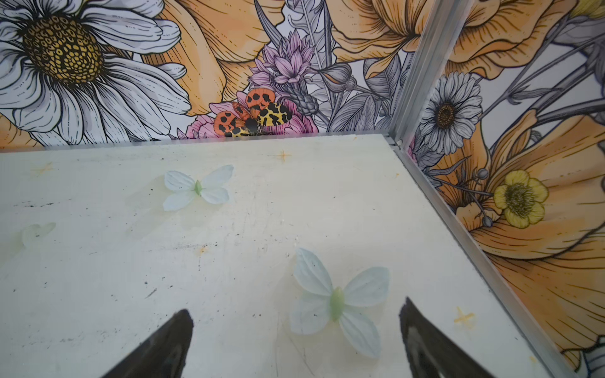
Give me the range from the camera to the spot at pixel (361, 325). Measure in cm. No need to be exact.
About 20cm.

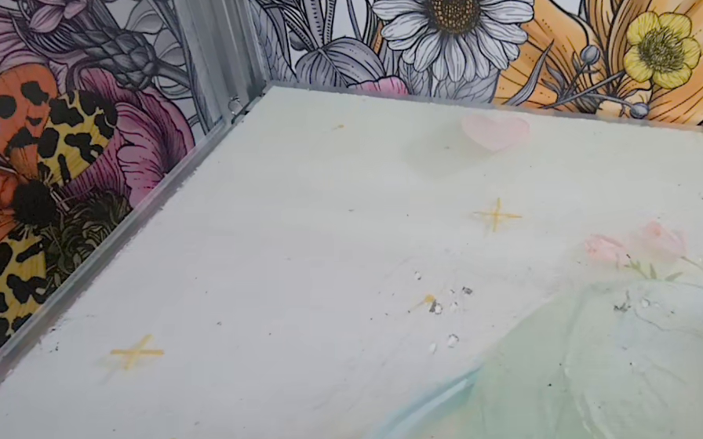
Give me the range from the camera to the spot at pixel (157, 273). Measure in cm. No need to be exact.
About 32cm.

